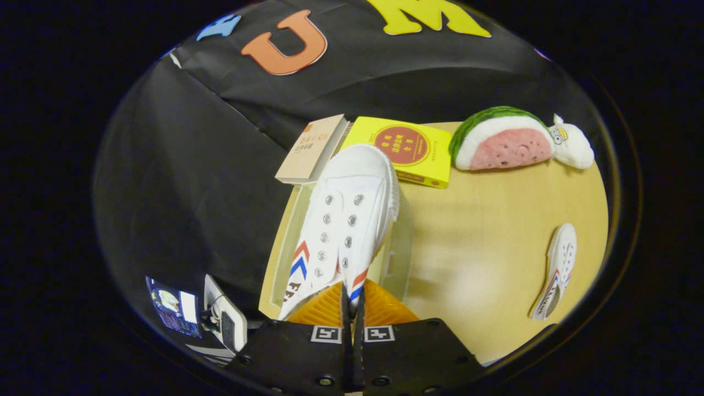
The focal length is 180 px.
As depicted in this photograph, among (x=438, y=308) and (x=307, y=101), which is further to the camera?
(x=307, y=101)

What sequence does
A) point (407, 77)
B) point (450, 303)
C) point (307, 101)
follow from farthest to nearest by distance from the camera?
point (307, 101)
point (407, 77)
point (450, 303)

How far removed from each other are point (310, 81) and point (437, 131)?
461 mm

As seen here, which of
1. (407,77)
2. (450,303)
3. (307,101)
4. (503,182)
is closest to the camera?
(450,303)

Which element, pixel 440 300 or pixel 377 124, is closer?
pixel 440 300

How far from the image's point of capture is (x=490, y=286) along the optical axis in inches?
8.31

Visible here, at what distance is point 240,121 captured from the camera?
2.090 ft

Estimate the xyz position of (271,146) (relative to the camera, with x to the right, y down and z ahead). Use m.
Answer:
(-0.450, -0.332, 0.812)

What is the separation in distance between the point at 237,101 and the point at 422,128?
2.599 ft

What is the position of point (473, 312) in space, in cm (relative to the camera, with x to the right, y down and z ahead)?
(20.7, 22.6, 19.5)

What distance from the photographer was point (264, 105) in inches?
22.64

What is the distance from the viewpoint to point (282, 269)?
1.012 ft

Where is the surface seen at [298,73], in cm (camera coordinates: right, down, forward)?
(-20.0, -50.4, 42.4)

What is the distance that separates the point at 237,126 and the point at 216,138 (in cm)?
12.7

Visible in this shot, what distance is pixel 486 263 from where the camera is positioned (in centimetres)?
24.3

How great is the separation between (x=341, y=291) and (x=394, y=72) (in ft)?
1.94

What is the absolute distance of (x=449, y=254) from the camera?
11.45 inches

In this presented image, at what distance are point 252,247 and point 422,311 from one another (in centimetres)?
89.9

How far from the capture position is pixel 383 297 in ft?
0.34

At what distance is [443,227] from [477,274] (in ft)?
0.44

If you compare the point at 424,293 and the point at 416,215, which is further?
the point at 416,215

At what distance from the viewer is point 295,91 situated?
0.50m

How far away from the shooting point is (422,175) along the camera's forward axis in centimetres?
35.3
